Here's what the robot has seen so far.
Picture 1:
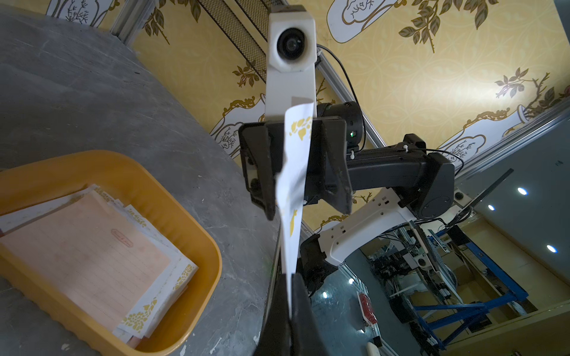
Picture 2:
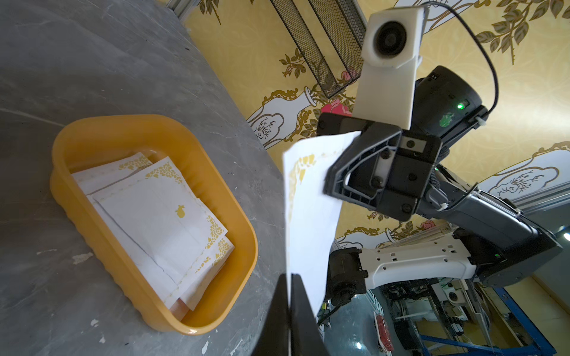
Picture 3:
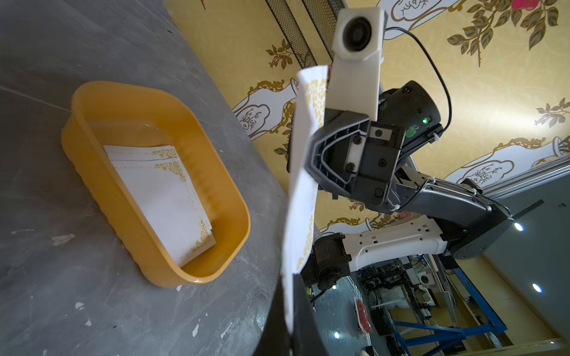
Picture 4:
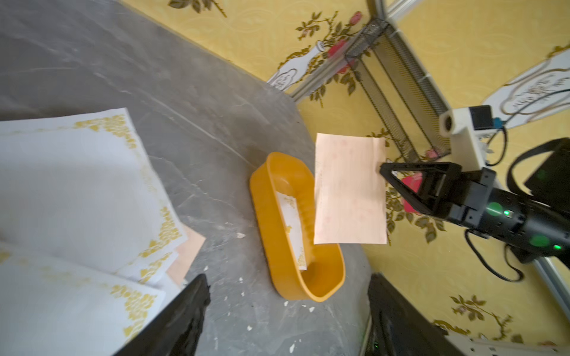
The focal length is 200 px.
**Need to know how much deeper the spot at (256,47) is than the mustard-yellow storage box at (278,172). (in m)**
0.137 meters

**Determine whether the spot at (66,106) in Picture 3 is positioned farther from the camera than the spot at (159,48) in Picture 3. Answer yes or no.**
no

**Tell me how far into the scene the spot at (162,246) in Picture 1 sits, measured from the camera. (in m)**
0.305 meters

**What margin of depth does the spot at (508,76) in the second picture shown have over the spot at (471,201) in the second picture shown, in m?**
0.254 meters

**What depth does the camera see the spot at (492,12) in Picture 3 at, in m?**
0.506 meters

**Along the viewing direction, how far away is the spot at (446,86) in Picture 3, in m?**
0.576 meters

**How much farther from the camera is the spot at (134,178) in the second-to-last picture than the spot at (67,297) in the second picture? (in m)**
0.074 meters

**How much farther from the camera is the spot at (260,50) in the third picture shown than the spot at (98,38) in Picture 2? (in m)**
0.285 meters

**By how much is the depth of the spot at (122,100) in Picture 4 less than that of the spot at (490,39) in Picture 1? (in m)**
0.297 meters

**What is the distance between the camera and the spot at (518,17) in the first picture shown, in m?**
0.534 meters

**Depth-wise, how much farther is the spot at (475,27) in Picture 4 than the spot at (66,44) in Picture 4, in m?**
0.340 meters

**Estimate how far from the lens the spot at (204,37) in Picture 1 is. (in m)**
0.608 meters

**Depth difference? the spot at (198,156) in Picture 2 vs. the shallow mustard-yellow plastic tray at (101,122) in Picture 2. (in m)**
0.101 meters

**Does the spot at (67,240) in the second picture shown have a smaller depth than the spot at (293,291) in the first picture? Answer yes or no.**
no

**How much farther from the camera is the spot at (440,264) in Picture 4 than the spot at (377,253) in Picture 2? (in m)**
0.223 meters

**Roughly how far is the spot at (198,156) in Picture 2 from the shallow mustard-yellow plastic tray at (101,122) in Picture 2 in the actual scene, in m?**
0.119 meters

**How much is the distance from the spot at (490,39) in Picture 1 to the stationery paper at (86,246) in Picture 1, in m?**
0.975 meters

